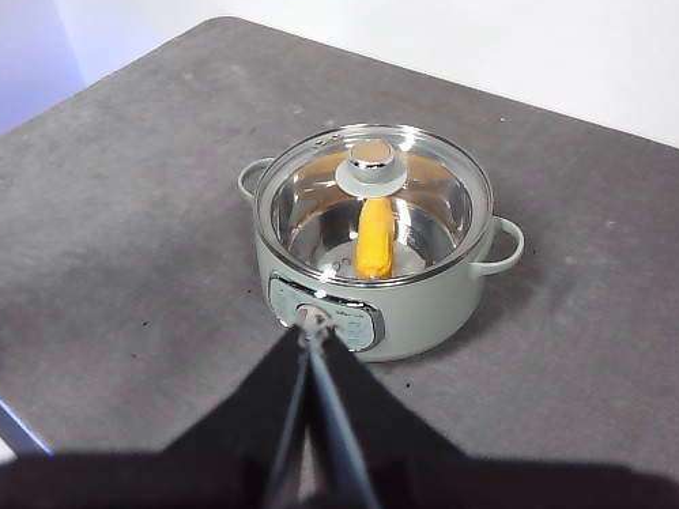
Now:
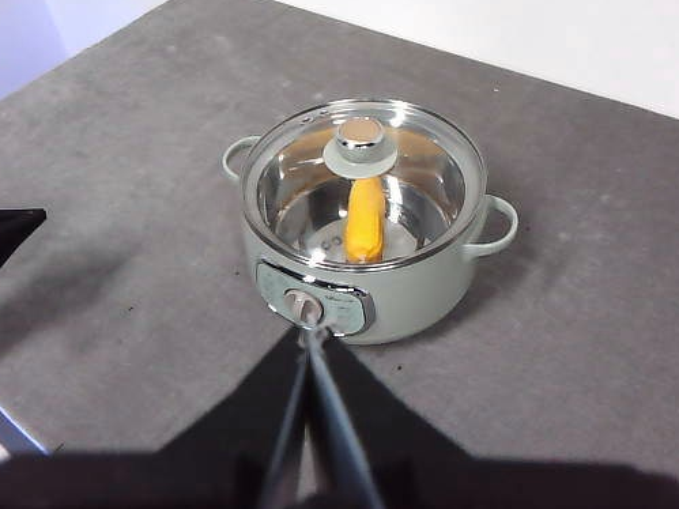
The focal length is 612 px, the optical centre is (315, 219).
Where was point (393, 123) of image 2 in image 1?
[403, 147]
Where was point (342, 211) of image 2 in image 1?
[352, 233]
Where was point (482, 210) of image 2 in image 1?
[489, 231]
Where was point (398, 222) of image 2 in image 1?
[407, 244]
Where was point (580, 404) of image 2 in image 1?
[586, 424]
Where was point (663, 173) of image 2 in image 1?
[667, 201]
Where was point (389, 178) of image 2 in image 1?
[399, 201]
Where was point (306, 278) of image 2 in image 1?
[318, 293]
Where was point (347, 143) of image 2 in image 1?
[359, 163]
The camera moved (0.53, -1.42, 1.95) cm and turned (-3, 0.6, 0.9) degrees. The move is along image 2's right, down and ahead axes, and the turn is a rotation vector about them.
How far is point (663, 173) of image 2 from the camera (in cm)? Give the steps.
In image 1: (667, 201)
Lens distortion: small
Without the rotation = (667, 201) rotated by (3, -0.6, -0.9) degrees = (659, 164)
Disparity in y = 164 - 173 = -9 px, too small to triangulate
Estimated depth ≈ 75.3 cm
